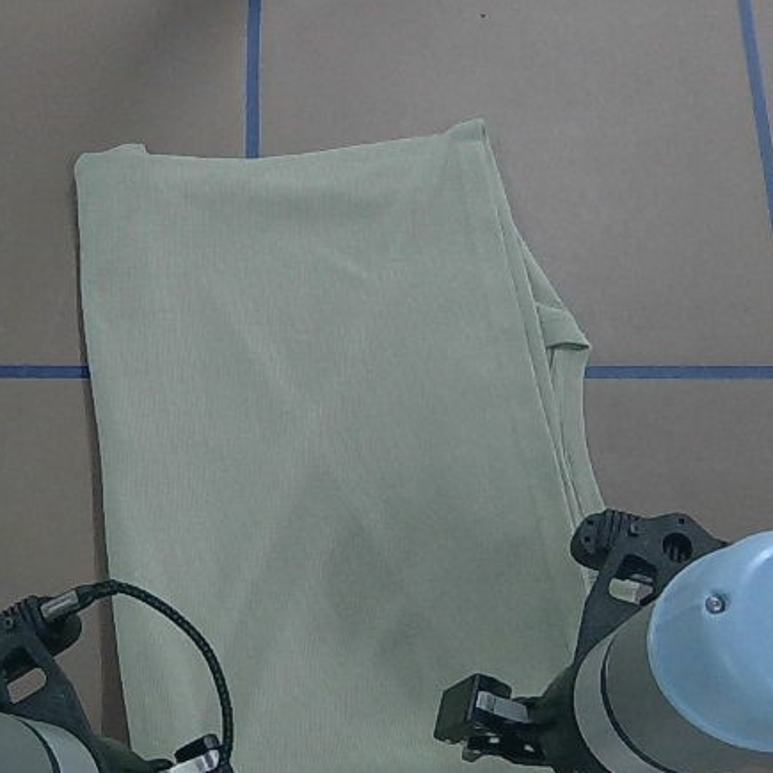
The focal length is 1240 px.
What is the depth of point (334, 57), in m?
1.001
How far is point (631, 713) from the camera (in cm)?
50.5
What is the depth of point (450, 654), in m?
0.824
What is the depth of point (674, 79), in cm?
99.4
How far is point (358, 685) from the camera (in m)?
0.813
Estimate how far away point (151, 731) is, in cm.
75.2
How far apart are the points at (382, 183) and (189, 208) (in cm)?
14.8
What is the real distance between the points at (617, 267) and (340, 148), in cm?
23.1
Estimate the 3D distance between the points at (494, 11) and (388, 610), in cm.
52.7
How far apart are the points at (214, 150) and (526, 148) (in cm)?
24.5
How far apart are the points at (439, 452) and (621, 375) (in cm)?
15.0
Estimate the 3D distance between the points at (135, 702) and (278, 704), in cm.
9.2
